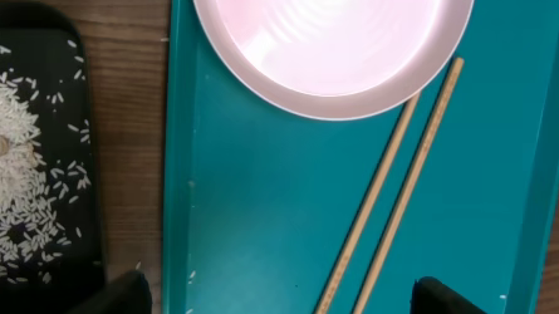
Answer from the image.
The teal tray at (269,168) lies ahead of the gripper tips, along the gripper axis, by 0.179 m.
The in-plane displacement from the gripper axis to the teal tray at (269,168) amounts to 0.009 m left and 0.065 m down.
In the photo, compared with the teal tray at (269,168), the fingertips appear lower.
